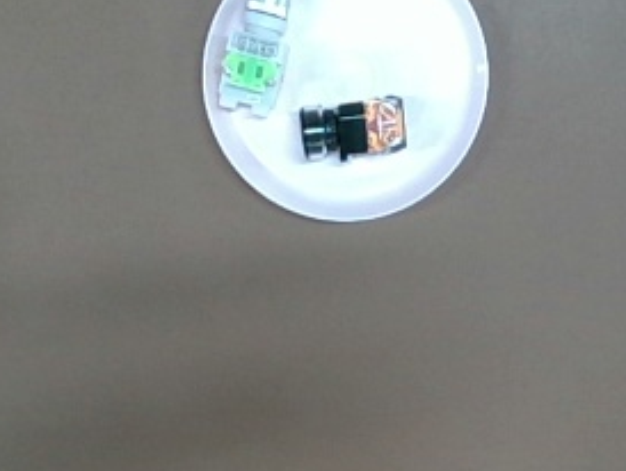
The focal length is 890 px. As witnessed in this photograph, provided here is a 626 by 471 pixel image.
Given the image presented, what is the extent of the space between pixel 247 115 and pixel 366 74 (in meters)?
0.083

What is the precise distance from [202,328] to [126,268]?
0.218ft

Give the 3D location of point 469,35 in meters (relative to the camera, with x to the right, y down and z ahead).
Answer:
(0.101, -0.129, 0.574)

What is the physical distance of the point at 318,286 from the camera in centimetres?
61.2

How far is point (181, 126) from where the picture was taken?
1.979ft

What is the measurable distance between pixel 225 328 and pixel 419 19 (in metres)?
0.246

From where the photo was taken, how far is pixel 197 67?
0.597m

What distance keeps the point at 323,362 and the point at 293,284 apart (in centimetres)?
5.9

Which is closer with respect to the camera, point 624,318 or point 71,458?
point 624,318

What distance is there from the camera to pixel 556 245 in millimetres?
598

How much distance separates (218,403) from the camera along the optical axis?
2.059ft

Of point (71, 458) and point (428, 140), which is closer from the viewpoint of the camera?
point (428, 140)

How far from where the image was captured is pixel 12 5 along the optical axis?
59.8cm

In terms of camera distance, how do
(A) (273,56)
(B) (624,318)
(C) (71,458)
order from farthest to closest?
(C) (71,458) > (B) (624,318) > (A) (273,56)

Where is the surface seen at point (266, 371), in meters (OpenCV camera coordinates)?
(-0.033, 0.096, 0.622)

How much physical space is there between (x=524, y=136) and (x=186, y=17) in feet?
0.779

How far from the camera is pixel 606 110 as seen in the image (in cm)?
58.3

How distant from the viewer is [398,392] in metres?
0.618

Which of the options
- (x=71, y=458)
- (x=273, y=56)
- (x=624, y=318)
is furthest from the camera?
(x=71, y=458)

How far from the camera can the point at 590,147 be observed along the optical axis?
587 millimetres

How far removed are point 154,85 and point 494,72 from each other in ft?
0.743

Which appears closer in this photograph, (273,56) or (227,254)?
(273,56)

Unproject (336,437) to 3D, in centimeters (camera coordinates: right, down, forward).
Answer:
(1.7, 14.5, 62.6)
